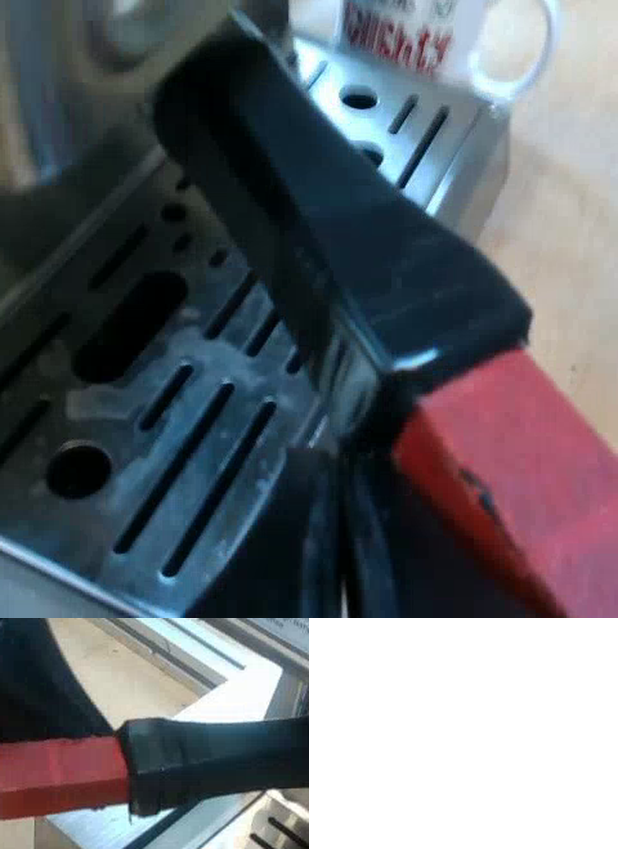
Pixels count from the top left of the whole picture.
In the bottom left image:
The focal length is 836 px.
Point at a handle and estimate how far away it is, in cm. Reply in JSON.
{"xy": [223, 760], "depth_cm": 31.2}
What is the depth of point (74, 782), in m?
0.29
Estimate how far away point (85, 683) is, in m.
0.59
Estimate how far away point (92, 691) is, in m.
0.58
